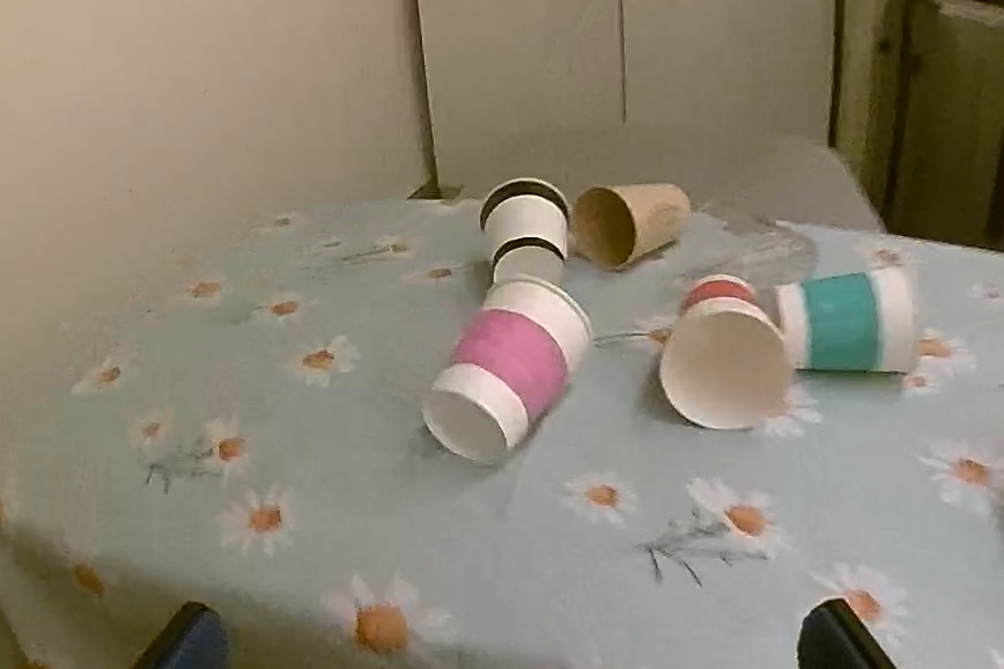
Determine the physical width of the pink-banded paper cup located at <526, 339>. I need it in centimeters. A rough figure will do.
6 centimeters
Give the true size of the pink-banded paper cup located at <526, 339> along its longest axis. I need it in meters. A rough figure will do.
0.11 meters
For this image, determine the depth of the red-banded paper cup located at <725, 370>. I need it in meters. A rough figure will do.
0.38 meters
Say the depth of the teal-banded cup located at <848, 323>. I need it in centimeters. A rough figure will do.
39 centimeters
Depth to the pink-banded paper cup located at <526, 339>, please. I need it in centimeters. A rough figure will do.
38 centimeters
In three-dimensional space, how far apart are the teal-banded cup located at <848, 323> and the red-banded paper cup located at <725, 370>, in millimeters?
92 millimeters
